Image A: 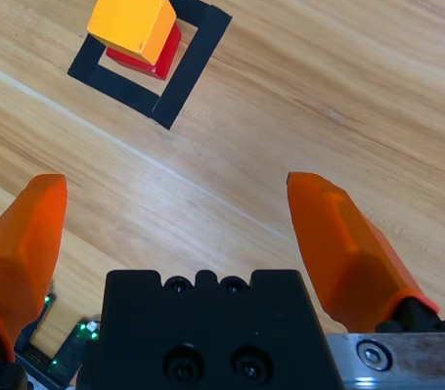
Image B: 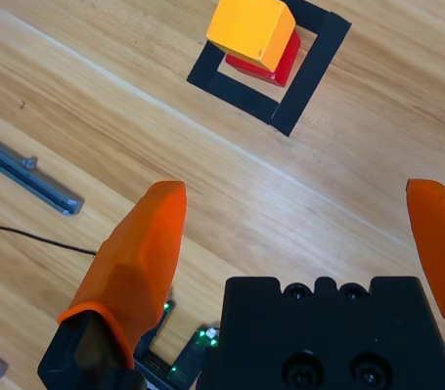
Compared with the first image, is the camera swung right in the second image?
no
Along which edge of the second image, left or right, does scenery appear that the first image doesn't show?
left
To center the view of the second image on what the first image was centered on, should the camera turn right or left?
right
